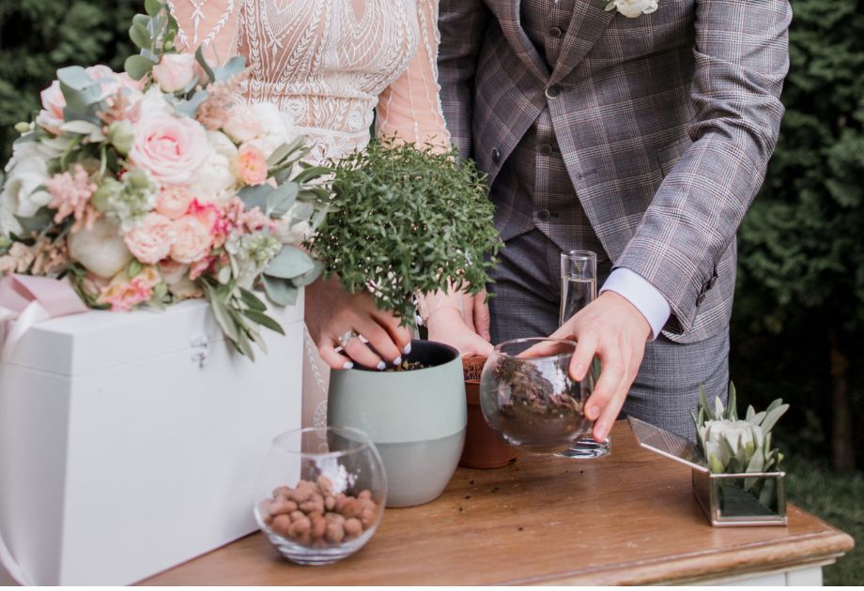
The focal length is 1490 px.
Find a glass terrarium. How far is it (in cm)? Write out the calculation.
Position in the image: (721, 486)
Opposite edges: (627, 418), (787, 522)
Size in the image = sqrt((787 - 627)^2 + (522 - 418)^2) = 191 px
Actual size: about 17.2 cm
Depth = focal length * actual size / size in the image = 1490 * 17.2 / 191 = 134.2 cm
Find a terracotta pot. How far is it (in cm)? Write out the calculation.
Position in the image: (478, 427)
Opposite edges: (468, 357), (488, 467)
Size in the image = sqrt((488 - 468)^2 + (467 - 357)^2) = 112 px
Actual size: about 11.1 cm
Depth = focal length * actual size / size in the image = 1490 * 11.1 / 112 = 147.7 cm
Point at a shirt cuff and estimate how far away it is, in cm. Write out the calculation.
Position in the image: (640, 297)
Opposite edges: (612, 271), (665, 321)
Size in the image = sqrt((665 - 612)^2 + (321 - 271)^2) = 73 px
Actual size: about 7.5 cm
Depth = focal length * actual size / size in the image = 1490 * 7.5 / 73 = 153.1 cm
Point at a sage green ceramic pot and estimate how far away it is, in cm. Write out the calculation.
Position in the image: (408, 419)
Opposite edges: (393, 372), (432, 498)
Size in the image = sqrt((432 - 393)^2 + (498 - 372)^2) = 132 px
Actual size: about 12.0 cm
Depth = focal length * actual size / size in the image = 1490 * 12.0 / 132 = 135.5 cm
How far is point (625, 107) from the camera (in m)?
1.84
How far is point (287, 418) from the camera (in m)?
1.36
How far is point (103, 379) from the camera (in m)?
1.20
